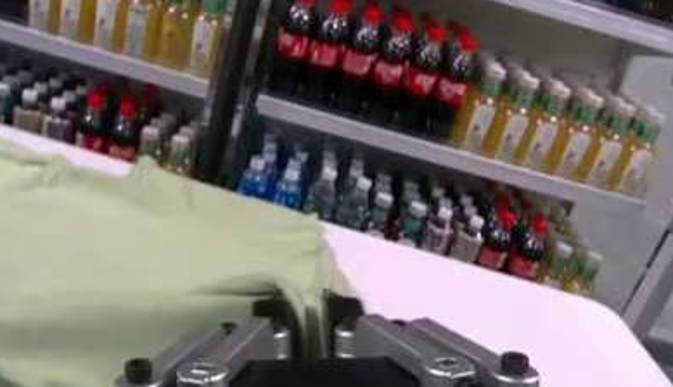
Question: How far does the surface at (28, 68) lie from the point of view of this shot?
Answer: 142.6 centimetres.

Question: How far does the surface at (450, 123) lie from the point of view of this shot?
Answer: 129.2 centimetres.

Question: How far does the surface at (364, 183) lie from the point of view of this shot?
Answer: 129.7 centimetres.

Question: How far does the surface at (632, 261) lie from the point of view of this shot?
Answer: 134.8 centimetres.

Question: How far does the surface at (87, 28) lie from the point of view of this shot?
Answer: 120.6 centimetres.

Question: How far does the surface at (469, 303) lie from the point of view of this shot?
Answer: 51.2 centimetres.

